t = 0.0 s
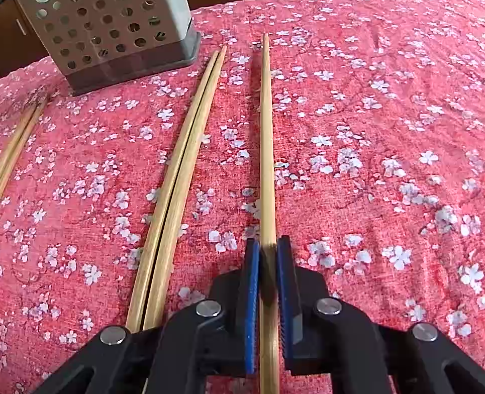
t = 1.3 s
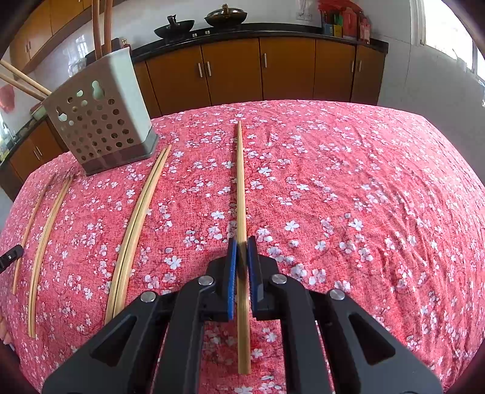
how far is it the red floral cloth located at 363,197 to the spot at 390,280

approx. 8.1 cm

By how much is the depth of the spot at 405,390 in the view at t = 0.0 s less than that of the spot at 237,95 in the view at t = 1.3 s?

112.9 cm

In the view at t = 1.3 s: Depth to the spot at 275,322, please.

approx. 9.3 cm

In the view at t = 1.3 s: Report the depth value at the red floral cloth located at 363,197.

approx. 14.7 cm

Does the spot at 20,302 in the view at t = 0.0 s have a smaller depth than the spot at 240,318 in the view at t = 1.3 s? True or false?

false

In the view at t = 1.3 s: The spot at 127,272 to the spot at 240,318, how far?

approx. 9.1 cm

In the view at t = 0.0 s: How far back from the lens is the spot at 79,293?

approx. 13.7 cm

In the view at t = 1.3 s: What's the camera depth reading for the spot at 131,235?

approx. 13.5 cm

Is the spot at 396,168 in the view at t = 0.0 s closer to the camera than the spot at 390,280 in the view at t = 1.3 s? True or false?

false

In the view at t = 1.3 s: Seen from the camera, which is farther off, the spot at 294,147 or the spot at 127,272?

the spot at 294,147

